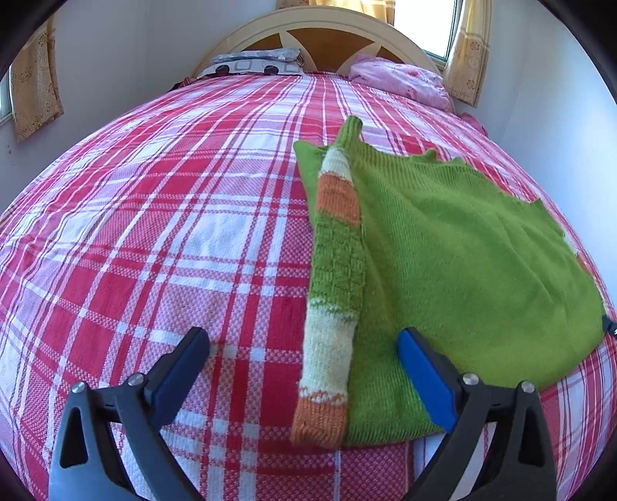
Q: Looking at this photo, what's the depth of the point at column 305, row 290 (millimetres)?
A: 133 millimetres
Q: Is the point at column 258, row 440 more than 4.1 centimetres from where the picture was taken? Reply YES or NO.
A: YES
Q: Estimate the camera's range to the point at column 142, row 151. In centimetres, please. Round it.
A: 25 centimetres
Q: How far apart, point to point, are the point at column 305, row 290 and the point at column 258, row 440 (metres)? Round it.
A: 0.08 metres
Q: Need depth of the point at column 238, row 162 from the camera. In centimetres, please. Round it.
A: 22 centimetres
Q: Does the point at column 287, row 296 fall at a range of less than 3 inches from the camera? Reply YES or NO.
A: NO
